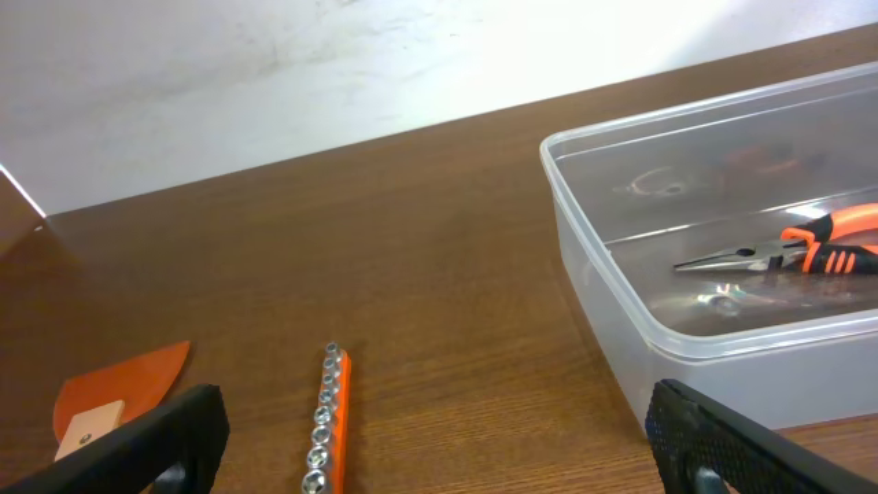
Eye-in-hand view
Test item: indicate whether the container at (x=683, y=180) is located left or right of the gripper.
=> Right.
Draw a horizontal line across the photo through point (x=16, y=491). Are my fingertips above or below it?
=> Above.
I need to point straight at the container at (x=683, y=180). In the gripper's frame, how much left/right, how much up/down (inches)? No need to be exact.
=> Right 7in, down 1in.
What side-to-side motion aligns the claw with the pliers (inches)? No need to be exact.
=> Right 9in.
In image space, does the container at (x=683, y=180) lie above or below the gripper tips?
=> Above.
